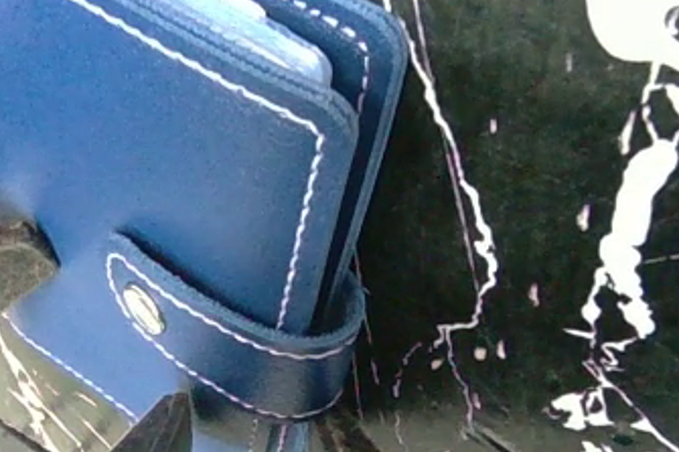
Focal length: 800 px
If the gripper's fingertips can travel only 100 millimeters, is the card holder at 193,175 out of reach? No
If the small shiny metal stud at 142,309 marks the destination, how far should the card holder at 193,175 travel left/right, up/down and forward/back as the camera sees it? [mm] Left: 10 millimeters / down: 17 millimeters / forward: 25 millimeters
